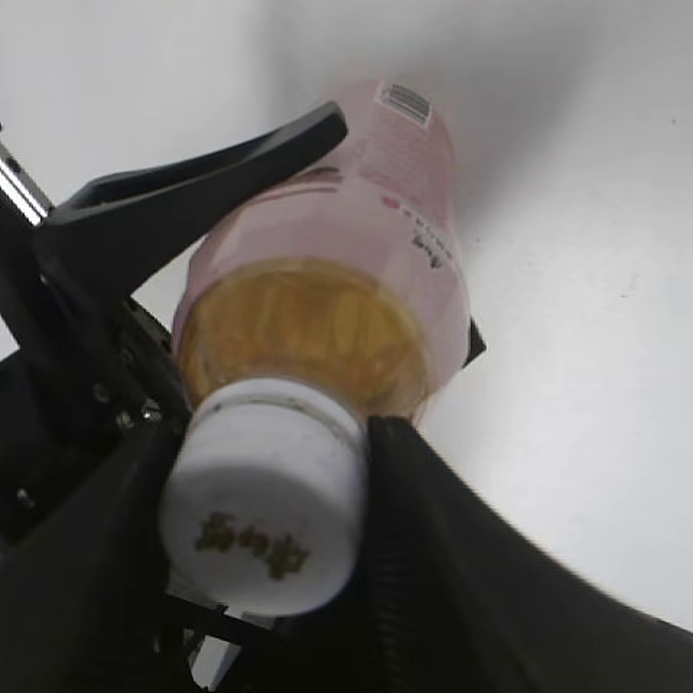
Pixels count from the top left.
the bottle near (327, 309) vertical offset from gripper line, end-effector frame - 2.8 centimeters up.
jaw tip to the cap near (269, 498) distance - 3.2 centimeters.
